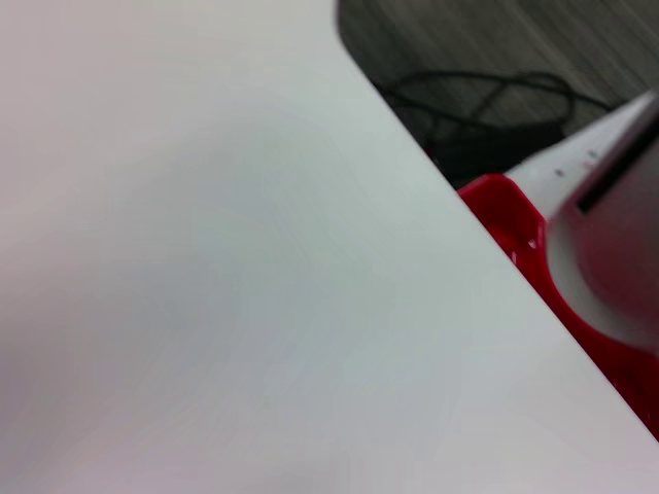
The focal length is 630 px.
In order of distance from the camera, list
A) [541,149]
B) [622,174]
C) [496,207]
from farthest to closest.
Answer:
[541,149] > [496,207] > [622,174]

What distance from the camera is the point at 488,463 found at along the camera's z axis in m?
0.26

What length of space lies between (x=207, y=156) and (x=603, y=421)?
0.725ft

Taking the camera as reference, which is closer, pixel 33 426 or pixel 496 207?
pixel 33 426

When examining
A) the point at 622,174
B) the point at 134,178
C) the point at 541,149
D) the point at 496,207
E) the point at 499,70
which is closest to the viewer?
the point at 134,178

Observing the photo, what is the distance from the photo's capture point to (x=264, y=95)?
33.3cm

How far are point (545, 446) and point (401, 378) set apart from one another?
6.6cm

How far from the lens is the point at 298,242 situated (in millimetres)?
301

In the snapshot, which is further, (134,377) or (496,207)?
(496,207)

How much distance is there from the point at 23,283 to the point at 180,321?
3.00 inches

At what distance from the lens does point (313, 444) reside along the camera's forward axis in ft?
0.88

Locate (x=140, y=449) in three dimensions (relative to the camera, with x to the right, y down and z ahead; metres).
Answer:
(-0.076, 0.083, 0.266)

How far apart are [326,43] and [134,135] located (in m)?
0.11

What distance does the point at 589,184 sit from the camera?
65.4 centimetres

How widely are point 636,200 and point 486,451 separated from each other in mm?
411

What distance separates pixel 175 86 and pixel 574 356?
238 mm

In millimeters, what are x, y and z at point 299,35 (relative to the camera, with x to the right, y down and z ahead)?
(-13, -119, 346)

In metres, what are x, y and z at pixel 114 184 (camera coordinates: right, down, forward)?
(-0.103, -0.033, 0.313)

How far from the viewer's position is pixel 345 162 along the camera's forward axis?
318 mm

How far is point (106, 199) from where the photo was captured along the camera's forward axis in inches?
12.19

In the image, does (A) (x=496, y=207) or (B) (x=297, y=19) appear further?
(A) (x=496, y=207)

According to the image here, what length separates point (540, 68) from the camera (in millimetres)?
1278

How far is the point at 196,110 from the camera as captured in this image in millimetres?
329
